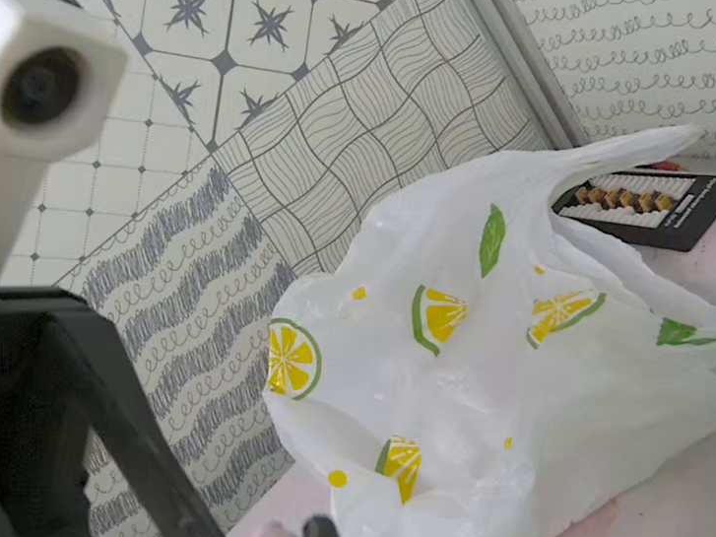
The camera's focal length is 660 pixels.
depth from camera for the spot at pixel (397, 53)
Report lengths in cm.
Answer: About 67.7 cm
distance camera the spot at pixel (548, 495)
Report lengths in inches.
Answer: About 16.1 in
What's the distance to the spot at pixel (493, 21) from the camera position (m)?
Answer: About 0.693 m
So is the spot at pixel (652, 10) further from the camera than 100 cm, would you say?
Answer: No
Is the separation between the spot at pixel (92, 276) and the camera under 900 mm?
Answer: Yes
